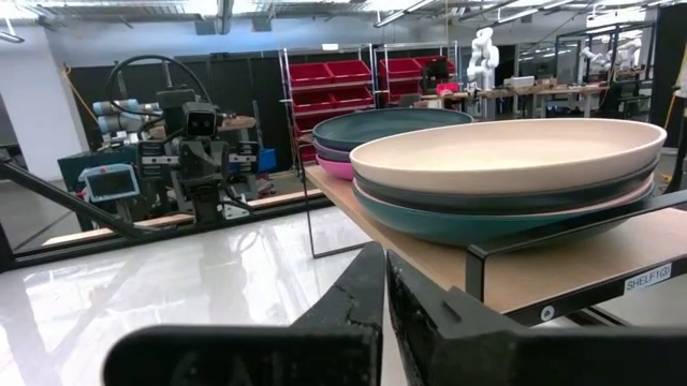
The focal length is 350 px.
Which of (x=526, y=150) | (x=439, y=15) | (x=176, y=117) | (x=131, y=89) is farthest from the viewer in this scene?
(x=439, y=15)

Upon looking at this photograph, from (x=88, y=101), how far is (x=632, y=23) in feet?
23.98

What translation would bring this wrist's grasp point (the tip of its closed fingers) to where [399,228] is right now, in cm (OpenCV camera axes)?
(2.3, 0.2, 10.2)

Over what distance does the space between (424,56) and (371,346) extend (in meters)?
5.46

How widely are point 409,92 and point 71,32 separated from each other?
4.47 meters

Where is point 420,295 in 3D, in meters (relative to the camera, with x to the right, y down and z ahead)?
(0.015, 0.021, 0.071)

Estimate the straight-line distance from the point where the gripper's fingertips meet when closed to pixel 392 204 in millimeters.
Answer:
99

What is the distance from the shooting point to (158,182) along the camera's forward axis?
570mm

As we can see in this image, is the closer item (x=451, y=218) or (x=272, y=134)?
(x=451, y=218)

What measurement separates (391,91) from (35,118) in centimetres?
451.1

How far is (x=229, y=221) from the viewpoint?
2.406 feet

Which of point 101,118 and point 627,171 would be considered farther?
point 101,118

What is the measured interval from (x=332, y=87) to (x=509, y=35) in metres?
3.21

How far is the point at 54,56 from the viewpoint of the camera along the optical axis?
14.391ft

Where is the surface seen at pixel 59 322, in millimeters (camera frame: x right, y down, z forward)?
(-366, 164, 440)

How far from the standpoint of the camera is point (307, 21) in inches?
198.49

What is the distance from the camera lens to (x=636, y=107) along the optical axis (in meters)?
5.45

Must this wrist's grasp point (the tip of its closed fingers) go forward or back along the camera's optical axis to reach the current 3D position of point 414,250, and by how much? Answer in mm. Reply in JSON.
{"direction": "forward", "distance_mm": 101}

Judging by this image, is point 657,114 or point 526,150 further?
point 657,114

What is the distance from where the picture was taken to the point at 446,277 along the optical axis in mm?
177

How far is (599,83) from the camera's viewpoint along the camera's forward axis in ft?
17.87

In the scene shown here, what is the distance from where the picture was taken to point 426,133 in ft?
1.08

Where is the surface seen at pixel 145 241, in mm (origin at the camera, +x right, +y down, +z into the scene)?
(-394, 93, 680)

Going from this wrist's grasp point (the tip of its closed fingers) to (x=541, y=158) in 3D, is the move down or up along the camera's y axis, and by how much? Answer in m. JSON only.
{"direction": "up", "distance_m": 0.048}

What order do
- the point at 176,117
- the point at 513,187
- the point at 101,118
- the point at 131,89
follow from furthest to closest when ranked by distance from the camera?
the point at 131,89, the point at 101,118, the point at 176,117, the point at 513,187

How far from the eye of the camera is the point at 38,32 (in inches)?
167.27
